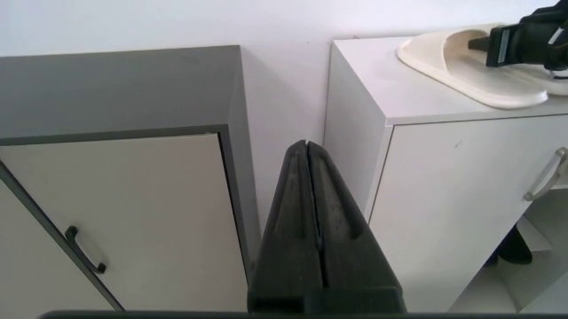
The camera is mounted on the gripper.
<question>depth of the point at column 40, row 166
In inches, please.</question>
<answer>14 in.</answer>
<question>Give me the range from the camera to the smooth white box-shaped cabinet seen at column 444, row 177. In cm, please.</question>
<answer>41 cm.</answer>
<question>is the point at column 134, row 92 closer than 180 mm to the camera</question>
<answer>No.</answer>
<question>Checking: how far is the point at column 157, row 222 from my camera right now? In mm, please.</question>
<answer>437 mm.</answer>
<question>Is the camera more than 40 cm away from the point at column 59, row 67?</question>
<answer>Yes.</answer>
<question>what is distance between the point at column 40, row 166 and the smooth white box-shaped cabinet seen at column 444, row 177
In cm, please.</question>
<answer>53 cm.</answer>
